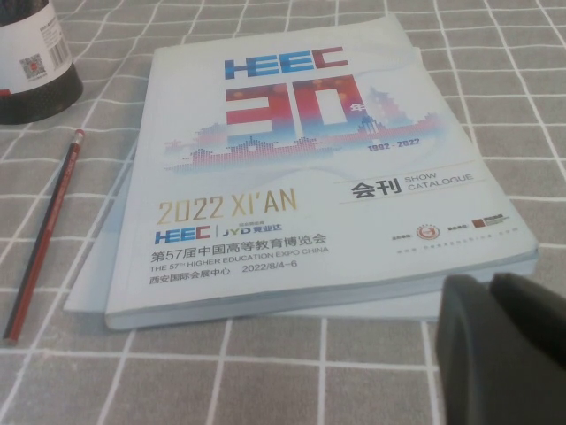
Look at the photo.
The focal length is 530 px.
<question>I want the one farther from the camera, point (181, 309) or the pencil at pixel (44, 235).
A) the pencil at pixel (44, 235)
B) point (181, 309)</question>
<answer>A</answer>
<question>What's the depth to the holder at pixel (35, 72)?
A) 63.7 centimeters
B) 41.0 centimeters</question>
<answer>B</answer>
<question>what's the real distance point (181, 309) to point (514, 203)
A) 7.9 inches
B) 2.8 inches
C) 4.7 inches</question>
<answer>A</answer>
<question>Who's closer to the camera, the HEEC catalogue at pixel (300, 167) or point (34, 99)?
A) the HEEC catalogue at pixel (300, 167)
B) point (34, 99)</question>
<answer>A</answer>
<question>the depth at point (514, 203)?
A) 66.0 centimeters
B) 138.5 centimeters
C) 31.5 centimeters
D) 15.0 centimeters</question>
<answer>C</answer>
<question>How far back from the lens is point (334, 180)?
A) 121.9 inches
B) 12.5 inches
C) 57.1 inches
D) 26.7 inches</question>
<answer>B</answer>
